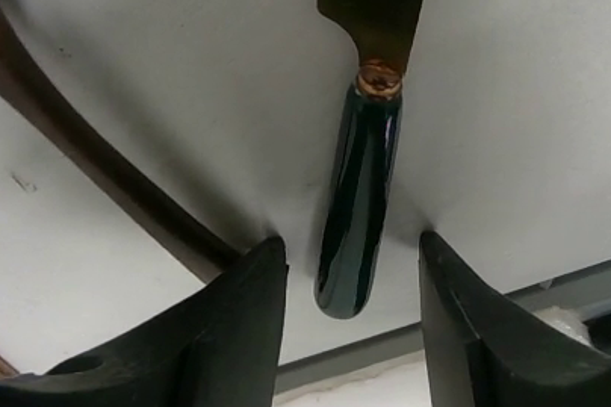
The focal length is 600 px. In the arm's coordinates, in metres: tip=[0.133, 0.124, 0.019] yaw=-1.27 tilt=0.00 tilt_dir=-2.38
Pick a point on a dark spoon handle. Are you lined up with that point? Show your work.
Dark spoon handle: pixel (31, 96)
Where the gripper would land: (352, 245)
Offset right in the image ≈ -0.049 m
Offset up in the image ≈ 0.060 m
Image right, in the arm's axes = (cos(yaw), sin(yaw)) = (cos(-1.27), sin(-1.27)) = (0.296, -0.955)
Image up, in the arm's axes = (-sin(yaw), cos(yaw)) = (0.955, 0.296)
Move = offset right × image right + offset up × image up = -0.049 × (0.296, -0.955) + 0.060 × (0.955, 0.296) = (0.043, 0.065) m
New position = tip + move = (0.133, 0.124) + (0.043, 0.065) = (0.176, 0.189) m
Length of the move = √(0.043² + 0.065²) = 0.078 m
Lined up (within 0.02 m)? 0.078 ≥ 0.02, so no
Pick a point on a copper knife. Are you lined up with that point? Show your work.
Copper knife: pixel (356, 197)
Where the gripper would land: (352, 245)
Offset right in the image ≈ 0.002 m
Offset up in the image ≈ 0.027 m
Image right, in the arm's axes = (cos(yaw), sin(yaw)) = (cos(-1.27), sin(-1.27)) = (0.296, -0.955)
Image up, in the arm's axes = (-sin(yaw), cos(yaw)) = (0.955, 0.296)
Move = offset right × image right + offset up × image up = 0.002 × (0.296, -0.955) + 0.027 × (0.955, 0.296) = (0.026, 0.006) m
New position = tip + move = (0.133, 0.124) + (0.026, 0.006) = (0.159, 0.130) m
Length of the move = √(0.026² + 0.006²) = 0.027 m
Lined up (within 0.02 m)? 0.027 ≥ 0.02, so no
